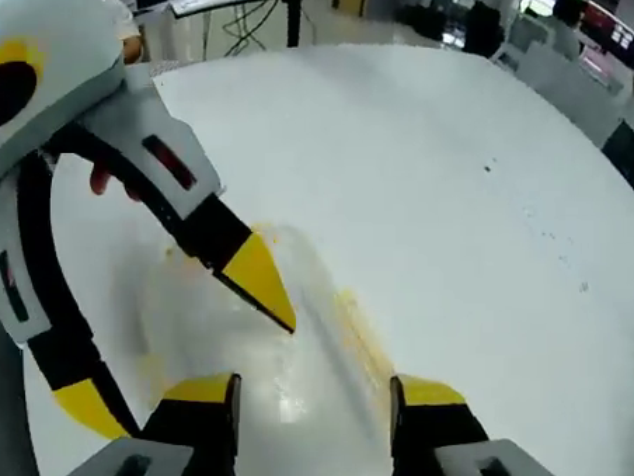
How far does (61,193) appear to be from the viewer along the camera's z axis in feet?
0.940

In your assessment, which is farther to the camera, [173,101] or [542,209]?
[173,101]

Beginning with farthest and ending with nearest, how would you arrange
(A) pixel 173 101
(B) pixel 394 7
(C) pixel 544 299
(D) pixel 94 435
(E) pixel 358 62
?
(B) pixel 394 7, (E) pixel 358 62, (A) pixel 173 101, (C) pixel 544 299, (D) pixel 94 435

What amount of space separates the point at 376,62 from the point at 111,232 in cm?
59.0

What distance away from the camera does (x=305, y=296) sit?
0.758 ft

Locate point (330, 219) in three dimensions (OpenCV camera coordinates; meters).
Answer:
(0.013, -0.017, 0.279)

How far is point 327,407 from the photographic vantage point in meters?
0.181

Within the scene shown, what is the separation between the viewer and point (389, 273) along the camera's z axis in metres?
0.249

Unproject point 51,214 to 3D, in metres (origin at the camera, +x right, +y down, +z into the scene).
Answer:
(-0.336, -0.034, 0.265)

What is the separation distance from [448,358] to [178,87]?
569mm

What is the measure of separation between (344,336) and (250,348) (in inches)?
2.76

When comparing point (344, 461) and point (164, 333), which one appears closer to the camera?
point (344, 461)

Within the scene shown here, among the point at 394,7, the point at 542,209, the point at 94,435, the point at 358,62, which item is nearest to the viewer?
the point at 94,435

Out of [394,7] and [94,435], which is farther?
[394,7]

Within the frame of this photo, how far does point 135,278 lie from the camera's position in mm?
227

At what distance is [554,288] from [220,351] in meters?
0.339

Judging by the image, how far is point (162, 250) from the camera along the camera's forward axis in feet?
0.807

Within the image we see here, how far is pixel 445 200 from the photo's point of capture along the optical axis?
309 mm

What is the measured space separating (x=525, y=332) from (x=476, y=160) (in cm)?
24.4

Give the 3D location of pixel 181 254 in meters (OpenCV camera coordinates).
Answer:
(-0.120, 0.014, 0.245)

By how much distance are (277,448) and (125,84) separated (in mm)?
216

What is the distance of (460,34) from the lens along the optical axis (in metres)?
3.354

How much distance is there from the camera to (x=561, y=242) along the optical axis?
291 mm
